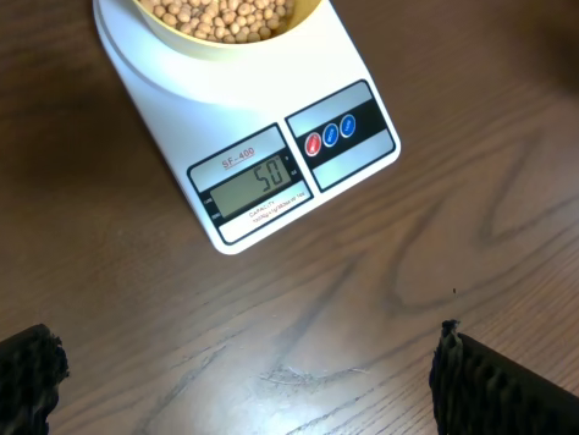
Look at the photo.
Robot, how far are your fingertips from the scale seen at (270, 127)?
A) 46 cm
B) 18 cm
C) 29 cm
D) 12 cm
B

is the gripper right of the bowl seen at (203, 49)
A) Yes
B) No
A

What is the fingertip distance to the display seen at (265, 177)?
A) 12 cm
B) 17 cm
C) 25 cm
B

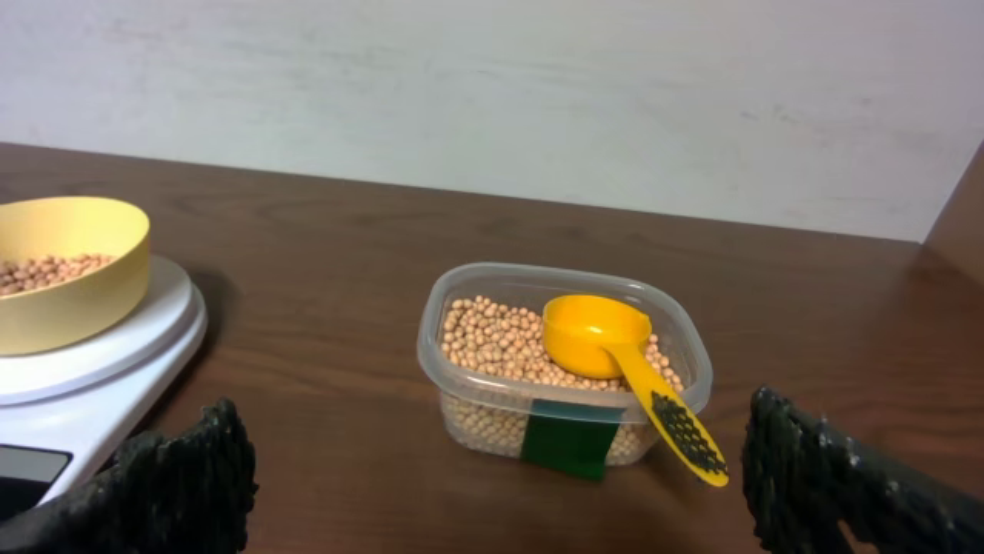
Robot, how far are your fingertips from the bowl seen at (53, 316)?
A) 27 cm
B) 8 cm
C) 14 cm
A

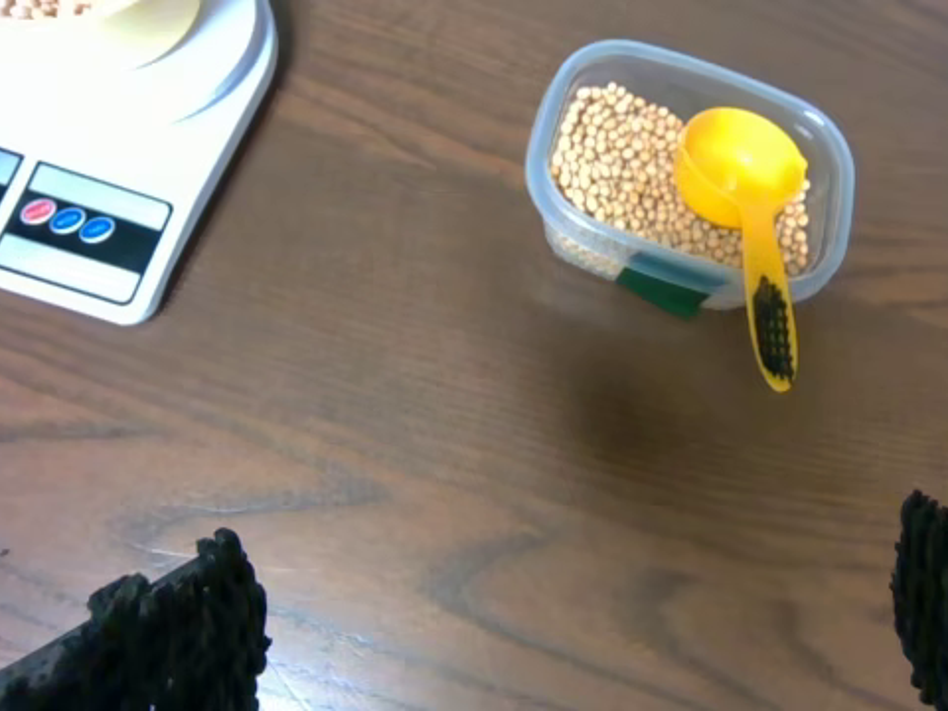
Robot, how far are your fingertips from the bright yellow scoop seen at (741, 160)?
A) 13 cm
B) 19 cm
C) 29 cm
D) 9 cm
C

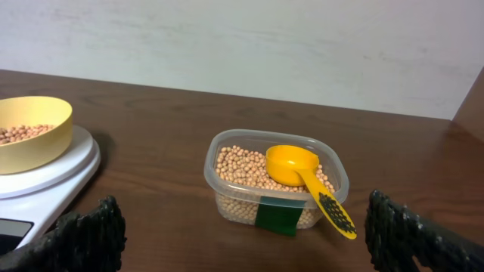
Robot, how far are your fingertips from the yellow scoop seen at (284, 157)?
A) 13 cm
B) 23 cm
B

